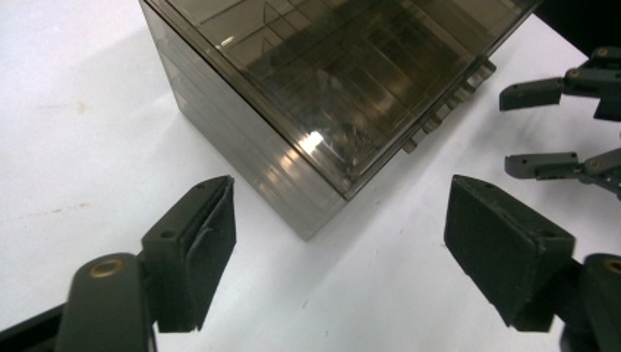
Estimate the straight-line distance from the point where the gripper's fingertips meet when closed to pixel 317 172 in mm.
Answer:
17

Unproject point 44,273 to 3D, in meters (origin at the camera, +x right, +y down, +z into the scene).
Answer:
(-0.153, 0.057, 0.182)

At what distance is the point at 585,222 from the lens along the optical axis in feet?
0.883

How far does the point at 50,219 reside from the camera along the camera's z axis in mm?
192

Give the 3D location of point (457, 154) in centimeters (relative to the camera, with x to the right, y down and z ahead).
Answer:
(12.5, -1.7, 26.7)

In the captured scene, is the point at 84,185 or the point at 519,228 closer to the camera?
the point at 519,228

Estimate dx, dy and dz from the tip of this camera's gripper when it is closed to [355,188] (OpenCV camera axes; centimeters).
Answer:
(0.8, -0.1, 1.4)

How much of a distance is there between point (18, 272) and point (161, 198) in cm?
8.5

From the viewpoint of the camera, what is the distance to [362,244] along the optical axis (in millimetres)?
225

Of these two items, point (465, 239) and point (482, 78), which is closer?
point (465, 239)

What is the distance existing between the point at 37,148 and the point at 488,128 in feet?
1.140

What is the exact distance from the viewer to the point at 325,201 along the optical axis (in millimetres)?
141

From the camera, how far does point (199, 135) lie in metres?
0.229

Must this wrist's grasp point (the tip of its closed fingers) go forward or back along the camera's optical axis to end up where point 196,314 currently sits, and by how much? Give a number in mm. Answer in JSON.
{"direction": "back", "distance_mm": 40}

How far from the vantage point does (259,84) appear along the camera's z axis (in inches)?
5.31

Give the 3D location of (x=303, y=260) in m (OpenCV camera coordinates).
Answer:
(-0.003, 0.057, 0.213)

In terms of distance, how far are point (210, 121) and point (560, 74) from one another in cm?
35.7

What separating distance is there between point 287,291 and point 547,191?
23.8cm

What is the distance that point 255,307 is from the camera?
19.8 cm

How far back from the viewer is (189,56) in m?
0.145

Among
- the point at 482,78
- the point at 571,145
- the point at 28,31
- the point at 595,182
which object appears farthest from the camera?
the point at 571,145

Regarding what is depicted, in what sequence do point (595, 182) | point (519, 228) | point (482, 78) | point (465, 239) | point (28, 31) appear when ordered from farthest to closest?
point (28, 31)
point (595, 182)
point (482, 78)
point (465, 239)
point (519, 228)

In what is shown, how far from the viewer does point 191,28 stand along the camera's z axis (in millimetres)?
139

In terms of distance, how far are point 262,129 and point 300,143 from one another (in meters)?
0.021

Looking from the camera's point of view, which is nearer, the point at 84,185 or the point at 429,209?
the point at 84,185

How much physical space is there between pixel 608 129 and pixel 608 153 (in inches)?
6.28

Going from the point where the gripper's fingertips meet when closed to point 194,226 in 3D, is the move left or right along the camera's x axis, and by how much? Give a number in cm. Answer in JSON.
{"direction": "left", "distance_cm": 3.7}
